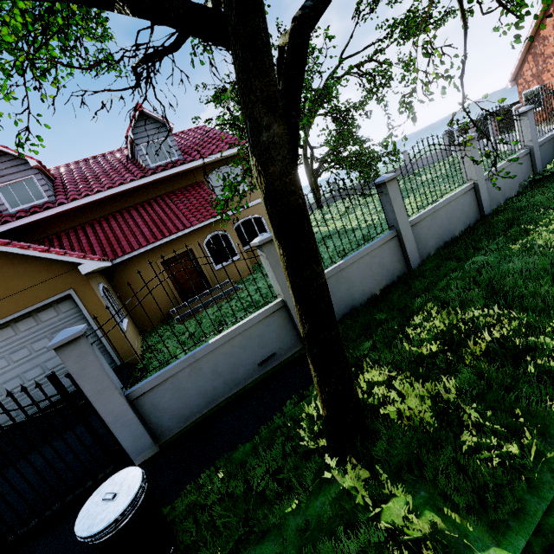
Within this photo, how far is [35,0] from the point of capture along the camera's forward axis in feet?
10.9

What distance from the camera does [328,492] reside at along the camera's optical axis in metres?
3.06

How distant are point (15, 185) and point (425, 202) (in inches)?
711

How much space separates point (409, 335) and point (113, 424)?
5086mm

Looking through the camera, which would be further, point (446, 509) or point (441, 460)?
point (441, 460)

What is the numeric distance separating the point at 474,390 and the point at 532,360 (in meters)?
0.83

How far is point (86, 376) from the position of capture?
426 cm

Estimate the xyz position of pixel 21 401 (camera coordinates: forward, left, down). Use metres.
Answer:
(7.38, 6.82, 3.31)

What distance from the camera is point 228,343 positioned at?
5363 mm

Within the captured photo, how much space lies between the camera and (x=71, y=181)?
13.6 m

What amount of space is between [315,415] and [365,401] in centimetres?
76

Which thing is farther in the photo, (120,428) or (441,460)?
(120,428)

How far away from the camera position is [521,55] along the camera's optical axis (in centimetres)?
1694

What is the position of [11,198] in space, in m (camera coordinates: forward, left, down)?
(11.55, 11.07, -3.27)

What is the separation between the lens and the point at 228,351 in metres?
5.37

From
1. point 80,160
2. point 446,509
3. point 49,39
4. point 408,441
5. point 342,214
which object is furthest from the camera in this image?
point 342,214

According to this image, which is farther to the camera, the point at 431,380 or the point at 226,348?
the point at 226,348

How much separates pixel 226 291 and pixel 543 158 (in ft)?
44.0

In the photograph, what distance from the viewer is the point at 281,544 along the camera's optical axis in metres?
2.72

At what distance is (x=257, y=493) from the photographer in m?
3.34

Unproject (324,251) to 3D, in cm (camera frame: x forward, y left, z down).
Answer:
(1212, -206, -112)

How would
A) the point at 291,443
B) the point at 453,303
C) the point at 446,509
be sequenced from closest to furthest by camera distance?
the point at 446,509
the point at 291,443
the point at 453,303

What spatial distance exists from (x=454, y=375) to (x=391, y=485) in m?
1.67
